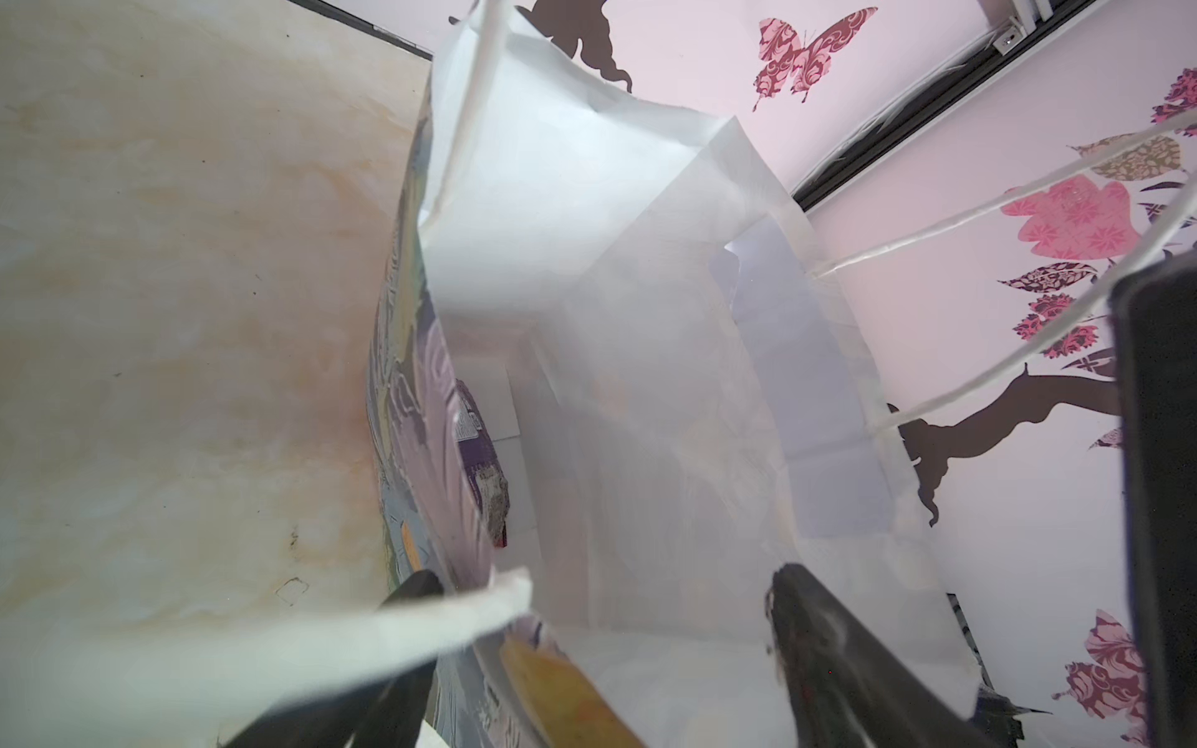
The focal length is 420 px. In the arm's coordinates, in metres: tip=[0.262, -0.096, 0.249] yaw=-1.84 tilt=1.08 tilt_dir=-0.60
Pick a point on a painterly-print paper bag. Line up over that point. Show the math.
Painterly-print paper bag: at (605, 255)
Where the gripper would land: (404, 610)
Gap right in the picture ≈ 0.038 m
Gap up in the picture ≈ 0.157 m
Picture right, in the arm's axes = (cos(yaw), sin(yaw)) = (cos(-1.84), sin(-1.84)) = (-0.266, -0.964)
Picture up, in the arm's axes = (-sin(yaw), cos(yaw)) = (0.964, -0.266)
Move = gap right · picture right + gap up · picture up = 0.038 · (-0.266, -0.964) + 0.157 · (0.964, -0.266) = (0.141, -0.078) m
New position = tip + move = (0.262, -0.096) + (0.141, -0.078) = (0.403, -0.174) m
Length of the move = √(0.141² + (-0.078)²) = 0.161 m
Lined up to begin with (within 0.02 m)? 0.161 ≥ 0.02, so no
